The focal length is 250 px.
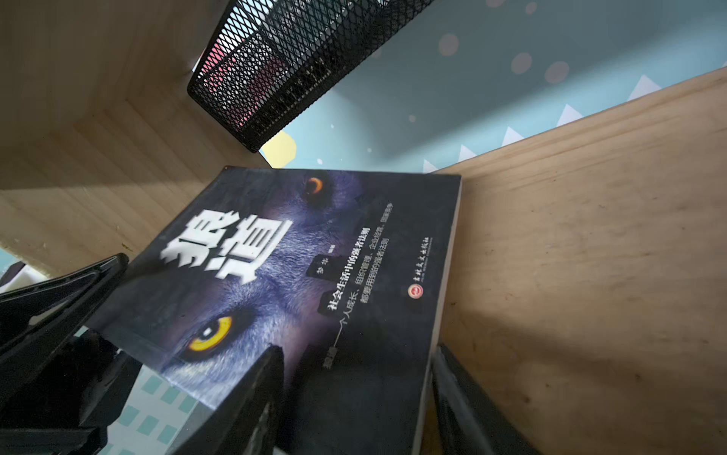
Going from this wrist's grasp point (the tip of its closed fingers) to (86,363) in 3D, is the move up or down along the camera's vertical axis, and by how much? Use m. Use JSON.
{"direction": "down", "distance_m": 0.039}

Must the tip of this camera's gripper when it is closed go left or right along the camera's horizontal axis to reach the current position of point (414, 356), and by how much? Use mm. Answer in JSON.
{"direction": "right", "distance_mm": 23}

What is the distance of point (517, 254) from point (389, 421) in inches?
3.78

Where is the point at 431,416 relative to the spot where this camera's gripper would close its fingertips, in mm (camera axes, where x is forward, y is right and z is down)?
(8, 31, 24)

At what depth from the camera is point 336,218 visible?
0.16 metres

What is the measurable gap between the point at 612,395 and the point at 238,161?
1.041 ft

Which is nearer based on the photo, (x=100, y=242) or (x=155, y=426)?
(x=100, y=242)

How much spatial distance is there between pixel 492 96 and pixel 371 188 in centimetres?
25.0

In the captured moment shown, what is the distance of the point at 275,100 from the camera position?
236 millimetres

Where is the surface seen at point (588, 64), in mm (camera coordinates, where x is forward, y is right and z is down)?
(264, 242, -150)

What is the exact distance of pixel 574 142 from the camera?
162 mm

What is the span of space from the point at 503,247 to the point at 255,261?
0.461ft

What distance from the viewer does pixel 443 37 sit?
0.30 meters

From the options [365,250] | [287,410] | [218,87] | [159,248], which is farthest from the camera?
[218,87]

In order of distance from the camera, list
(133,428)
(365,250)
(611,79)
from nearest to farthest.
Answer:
(365,250), (611,79), (133,428)

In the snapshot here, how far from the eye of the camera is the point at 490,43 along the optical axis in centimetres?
28.7

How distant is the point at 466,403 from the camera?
0.231 feet

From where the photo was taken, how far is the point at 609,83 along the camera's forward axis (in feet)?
0.88

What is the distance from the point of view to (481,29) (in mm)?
282

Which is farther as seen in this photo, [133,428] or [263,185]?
[133,428]

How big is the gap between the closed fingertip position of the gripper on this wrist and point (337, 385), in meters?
0.01

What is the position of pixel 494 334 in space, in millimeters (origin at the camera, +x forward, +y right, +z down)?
(111, 60, 47)

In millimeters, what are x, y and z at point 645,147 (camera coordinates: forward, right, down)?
(130, 149, -34)

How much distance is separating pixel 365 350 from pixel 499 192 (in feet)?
0.43

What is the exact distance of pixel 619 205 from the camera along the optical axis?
0.385 ft

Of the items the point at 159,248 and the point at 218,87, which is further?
the point at 218,87

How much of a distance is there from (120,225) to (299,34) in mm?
198
